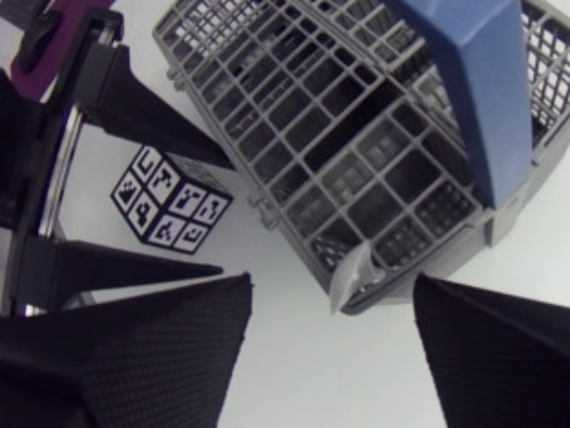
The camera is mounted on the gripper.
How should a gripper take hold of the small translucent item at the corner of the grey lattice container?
It should be pinched gently, as it appears thin and light.
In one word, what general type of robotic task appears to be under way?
Manipulation
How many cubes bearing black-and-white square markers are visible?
One cube
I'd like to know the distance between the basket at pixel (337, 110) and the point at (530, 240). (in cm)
Approx. 15.2 cm.
